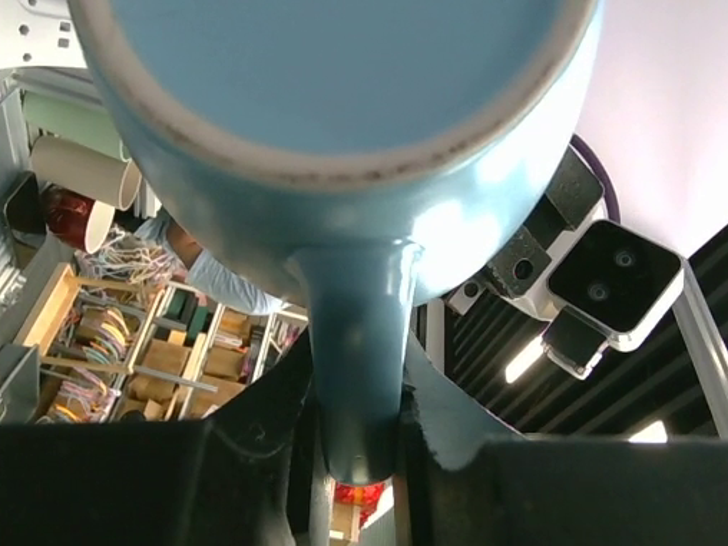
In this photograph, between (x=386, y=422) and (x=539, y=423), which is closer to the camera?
(x=386, y=422)

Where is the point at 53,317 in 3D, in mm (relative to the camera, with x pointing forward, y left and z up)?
(3177, 1760, -250)

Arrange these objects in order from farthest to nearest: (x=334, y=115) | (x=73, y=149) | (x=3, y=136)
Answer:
(x=73, y=149) → (x=3, y=136) → (x=334, y=115)

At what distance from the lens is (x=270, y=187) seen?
0.068 metres

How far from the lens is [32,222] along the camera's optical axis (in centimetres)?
78.2

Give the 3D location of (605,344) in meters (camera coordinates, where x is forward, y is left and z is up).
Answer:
(0.230, -0.100, -0.030)

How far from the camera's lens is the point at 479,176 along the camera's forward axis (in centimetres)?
7.1

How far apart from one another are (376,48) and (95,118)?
74.1 centimetres

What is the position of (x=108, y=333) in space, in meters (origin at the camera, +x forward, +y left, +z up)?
(3.496, 1.593, -0.373)

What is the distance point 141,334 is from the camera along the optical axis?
3.634m

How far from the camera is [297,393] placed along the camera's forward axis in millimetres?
91

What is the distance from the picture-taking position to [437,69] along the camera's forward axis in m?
0.068

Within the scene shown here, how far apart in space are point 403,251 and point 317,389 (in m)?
0.031

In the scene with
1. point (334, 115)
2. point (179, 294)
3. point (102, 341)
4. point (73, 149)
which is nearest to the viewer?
point (334, 115)

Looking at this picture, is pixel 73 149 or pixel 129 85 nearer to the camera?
pixel 129 85

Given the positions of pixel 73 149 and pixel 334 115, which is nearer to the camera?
pixel 334 115

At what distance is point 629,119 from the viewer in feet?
2.096

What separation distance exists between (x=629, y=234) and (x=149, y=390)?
3.665 meters

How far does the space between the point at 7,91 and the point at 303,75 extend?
2.403ft

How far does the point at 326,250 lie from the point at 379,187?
14mm

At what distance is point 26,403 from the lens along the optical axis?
119.25 inches

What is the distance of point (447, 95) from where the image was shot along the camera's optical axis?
0.068 metres

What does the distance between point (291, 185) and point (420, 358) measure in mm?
54
